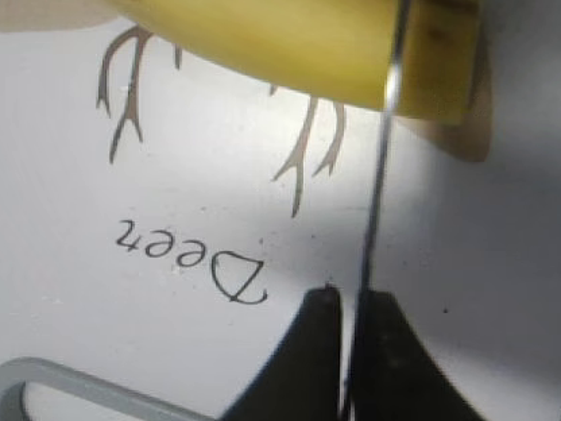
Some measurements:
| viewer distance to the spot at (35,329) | 8 inches |
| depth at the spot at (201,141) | 7 inches |
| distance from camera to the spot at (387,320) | 4 inches |
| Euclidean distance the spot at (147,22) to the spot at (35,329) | 4 inches |
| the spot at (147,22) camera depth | 6 inches |
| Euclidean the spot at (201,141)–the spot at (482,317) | 4 inches |
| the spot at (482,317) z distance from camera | 7 inches |
